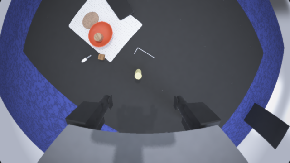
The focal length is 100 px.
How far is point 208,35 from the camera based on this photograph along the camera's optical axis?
406mm

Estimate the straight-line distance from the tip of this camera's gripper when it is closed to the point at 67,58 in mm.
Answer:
483

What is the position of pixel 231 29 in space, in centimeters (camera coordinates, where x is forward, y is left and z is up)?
(39.4, -50.4, 30.3)

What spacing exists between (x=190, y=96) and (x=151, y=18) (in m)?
0.420

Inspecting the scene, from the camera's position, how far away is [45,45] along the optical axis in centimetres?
36.3

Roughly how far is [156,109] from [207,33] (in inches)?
18.36

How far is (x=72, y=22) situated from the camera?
351 mm

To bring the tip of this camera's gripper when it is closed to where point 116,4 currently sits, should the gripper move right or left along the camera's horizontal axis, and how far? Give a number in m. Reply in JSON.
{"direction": "left", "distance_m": 0.117}

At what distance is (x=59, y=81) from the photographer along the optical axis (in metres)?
0.428

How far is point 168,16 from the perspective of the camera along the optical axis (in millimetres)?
377

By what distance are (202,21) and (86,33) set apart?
551 mm

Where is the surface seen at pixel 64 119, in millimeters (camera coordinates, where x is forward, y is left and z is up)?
(1294, 1389, -650)

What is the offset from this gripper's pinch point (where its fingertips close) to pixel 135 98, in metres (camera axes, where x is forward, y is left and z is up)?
(0.332, 0.043, -0.052)

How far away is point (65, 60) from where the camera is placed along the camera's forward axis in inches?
15.77

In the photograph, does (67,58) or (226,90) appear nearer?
(67,58)

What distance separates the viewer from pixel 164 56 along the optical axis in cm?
42.7

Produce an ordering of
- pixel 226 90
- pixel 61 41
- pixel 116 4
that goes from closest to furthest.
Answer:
pixel 116 4 → pixel 61 41 → pixel 226 90

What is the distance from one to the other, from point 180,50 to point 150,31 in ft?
0.498

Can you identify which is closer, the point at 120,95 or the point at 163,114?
the point at 120,95

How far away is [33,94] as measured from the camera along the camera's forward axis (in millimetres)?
1138

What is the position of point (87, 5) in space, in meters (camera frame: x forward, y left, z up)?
(0.334, 0.271, 0.359)

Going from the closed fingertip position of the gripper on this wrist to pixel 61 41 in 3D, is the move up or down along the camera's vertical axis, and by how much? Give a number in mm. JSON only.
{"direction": "up", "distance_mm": 231}

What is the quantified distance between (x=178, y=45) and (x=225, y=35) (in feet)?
1.029

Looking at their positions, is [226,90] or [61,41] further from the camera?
[226,90]

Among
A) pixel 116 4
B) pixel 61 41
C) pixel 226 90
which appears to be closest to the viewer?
pixel 116 4

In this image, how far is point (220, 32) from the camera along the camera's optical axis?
0.401 m

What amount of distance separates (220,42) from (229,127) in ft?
7.502
